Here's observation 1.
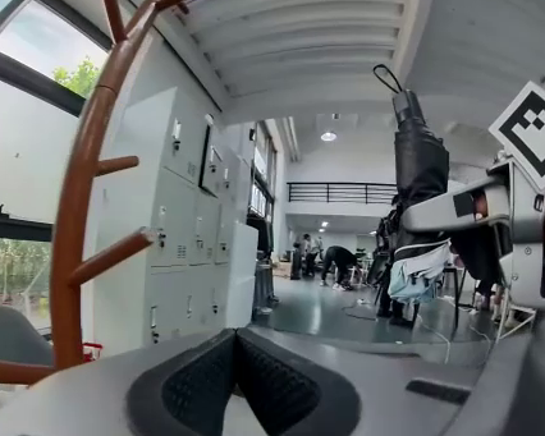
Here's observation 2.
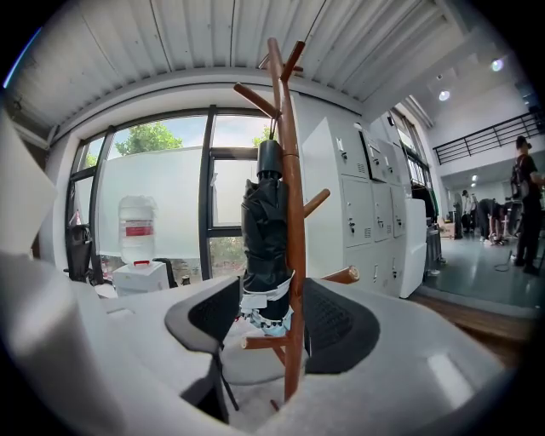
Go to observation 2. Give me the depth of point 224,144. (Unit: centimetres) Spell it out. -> one hundred thirty-one centimetres
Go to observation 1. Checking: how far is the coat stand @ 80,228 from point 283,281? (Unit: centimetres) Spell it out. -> five hundred thirteen centimetres
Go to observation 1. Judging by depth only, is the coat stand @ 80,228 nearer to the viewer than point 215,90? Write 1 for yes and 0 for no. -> 1
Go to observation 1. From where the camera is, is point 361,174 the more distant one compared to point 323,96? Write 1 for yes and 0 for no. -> 1
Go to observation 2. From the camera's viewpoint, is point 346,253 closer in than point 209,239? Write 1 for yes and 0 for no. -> 1
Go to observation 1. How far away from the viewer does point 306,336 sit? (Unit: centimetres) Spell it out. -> one hundred sixty-eight centimetres
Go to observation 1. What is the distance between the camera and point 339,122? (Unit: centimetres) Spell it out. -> five hundred forty-eight centimetres
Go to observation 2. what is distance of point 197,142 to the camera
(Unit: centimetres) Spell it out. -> one hundred twenty-five centimetres
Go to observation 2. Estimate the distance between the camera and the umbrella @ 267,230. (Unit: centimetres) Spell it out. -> fourteen centimetres
